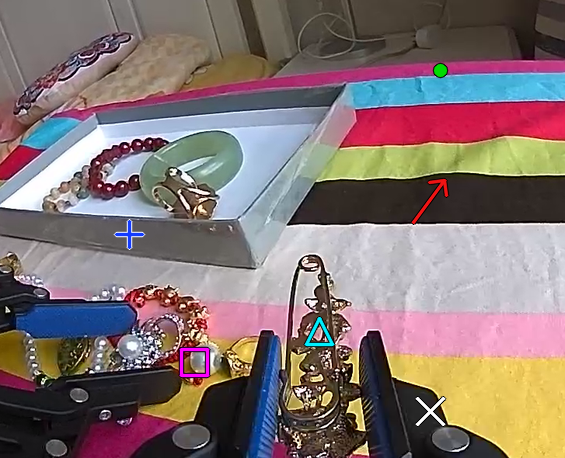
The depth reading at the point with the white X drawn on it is 8.3 cm.
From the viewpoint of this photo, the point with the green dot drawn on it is 40.7 cm away.
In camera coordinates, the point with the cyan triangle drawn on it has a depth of 12.6 cm.
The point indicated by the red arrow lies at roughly 26.6 cm from the camera.
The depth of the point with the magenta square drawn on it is 19.4 cm.
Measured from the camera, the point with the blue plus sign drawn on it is 27.5 cm away.
